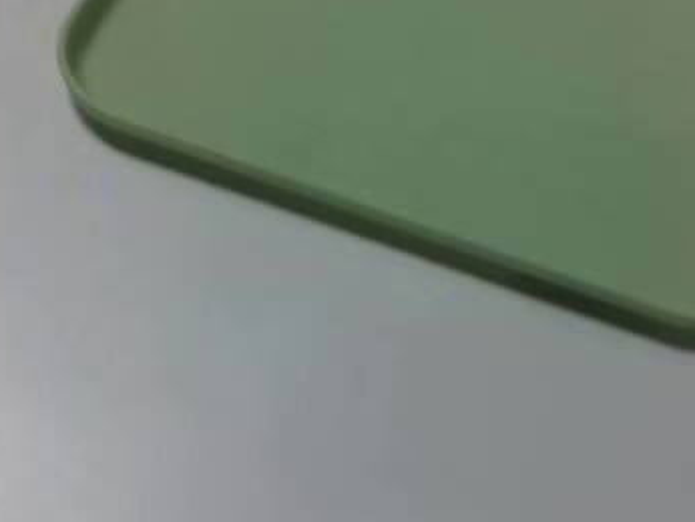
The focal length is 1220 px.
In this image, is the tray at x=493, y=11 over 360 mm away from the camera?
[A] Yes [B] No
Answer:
[A]
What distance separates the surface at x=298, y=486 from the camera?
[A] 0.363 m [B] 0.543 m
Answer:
[A]
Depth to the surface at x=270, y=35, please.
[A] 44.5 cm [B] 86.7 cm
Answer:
[A]
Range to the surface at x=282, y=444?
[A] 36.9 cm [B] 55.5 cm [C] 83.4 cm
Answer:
[A]
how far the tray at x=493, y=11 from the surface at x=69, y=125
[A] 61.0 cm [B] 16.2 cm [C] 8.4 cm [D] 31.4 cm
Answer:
[B]
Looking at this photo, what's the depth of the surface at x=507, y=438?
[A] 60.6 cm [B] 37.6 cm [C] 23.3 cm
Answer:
[B]
